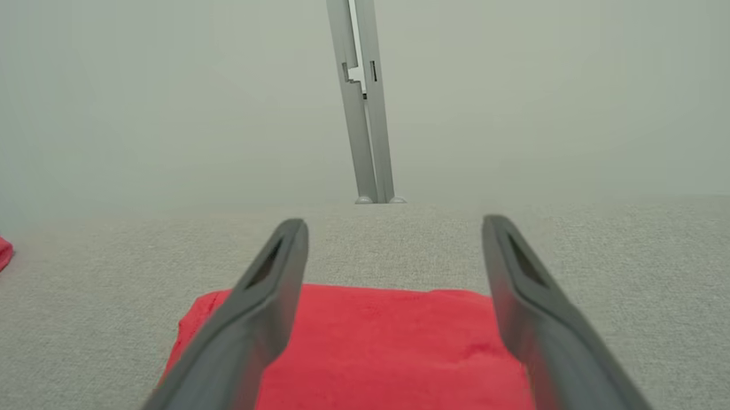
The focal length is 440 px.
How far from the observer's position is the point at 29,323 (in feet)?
1.295

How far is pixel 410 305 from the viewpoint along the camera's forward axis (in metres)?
0.285

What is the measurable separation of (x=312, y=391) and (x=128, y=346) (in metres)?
0.188

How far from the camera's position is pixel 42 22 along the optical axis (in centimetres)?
87.2

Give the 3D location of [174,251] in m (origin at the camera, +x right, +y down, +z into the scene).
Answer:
(-0.205, 0.051, 0.479)

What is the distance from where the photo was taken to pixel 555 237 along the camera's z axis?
1.332ft

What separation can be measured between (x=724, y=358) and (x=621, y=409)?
0.278 meters

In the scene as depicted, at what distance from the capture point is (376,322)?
27.6 cm

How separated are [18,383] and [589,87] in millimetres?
809

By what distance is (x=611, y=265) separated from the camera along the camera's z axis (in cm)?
35.5

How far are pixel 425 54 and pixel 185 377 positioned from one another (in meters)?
0.743

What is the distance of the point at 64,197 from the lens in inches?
41.53

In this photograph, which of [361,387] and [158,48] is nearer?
[361,387]

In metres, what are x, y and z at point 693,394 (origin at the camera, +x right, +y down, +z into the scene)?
(0.187, 0.108, 0.240)

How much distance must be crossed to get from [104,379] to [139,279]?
5.22 inches

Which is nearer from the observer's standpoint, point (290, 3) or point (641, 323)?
point (641, 323)

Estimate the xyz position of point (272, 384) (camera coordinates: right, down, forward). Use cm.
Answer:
(-5.1, 10.0, 24.7)

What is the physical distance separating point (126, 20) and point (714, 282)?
0.977m

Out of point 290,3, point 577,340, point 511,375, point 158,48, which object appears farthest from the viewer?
point 158,48

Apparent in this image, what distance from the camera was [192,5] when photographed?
2.618 feet

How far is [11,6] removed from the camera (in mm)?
870

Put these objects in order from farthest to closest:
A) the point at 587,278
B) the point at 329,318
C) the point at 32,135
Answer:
the point at 32,135, the point at 587,278, the point at 329,318
